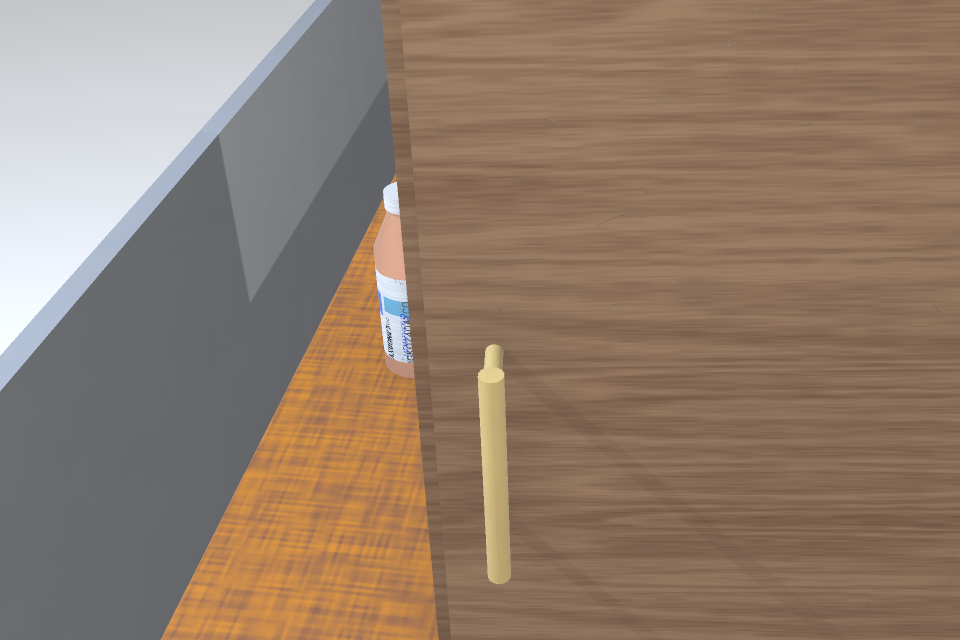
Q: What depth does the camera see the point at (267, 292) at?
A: 113.5 centimeters
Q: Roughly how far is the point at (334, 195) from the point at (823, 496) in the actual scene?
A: 92.4 centimeters
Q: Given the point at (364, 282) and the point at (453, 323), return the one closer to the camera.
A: the point at (453, 323)
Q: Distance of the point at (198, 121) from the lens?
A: 322.5 centimeters
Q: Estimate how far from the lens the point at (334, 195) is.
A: 134.4 centimeters
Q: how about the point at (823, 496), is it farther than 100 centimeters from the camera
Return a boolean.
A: false
